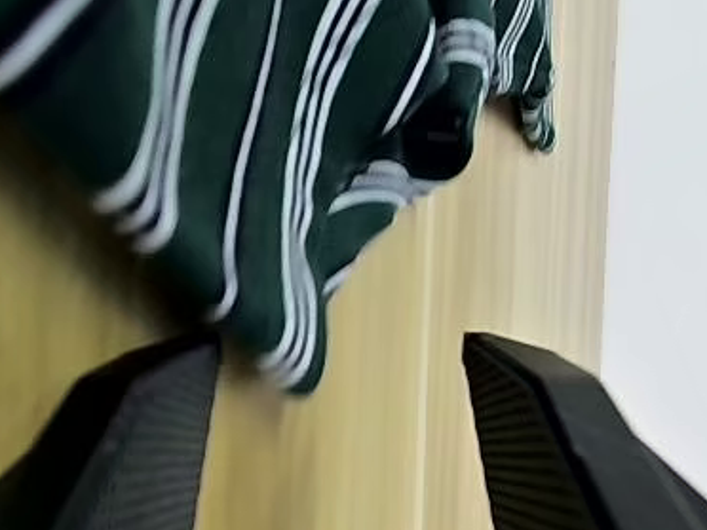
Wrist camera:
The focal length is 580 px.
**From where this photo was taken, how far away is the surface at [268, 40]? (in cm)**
10.9 cm

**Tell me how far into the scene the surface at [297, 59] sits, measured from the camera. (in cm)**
11.7 cm

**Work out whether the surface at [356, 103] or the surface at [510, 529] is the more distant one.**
The surface at [356, 103]

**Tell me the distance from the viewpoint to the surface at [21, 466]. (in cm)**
6.0 cm

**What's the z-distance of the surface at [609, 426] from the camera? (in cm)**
6.8 cm

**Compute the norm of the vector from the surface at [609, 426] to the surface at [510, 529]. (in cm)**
2.3 cm

